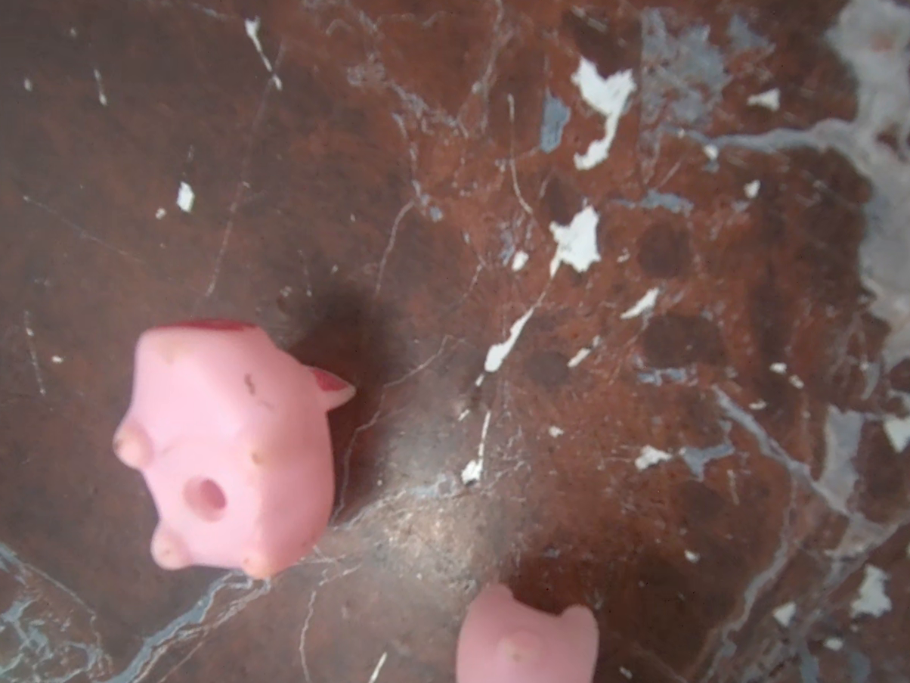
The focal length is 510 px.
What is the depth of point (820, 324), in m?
0.091
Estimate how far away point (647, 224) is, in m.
0.094
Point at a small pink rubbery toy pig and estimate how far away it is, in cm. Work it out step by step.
Pixel: (223, 436)
Endpoints: (205, 564), (251, 325)
Size in pixels = √((251 − 205)² + (564 − 325)²) = 243 px
Physical size ≈ 4.0 cm
Depth = focal length × physical size ÷ size in pixels = 510 × 4.0 ÷ 243 = 8.4 cm
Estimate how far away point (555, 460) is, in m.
0.102
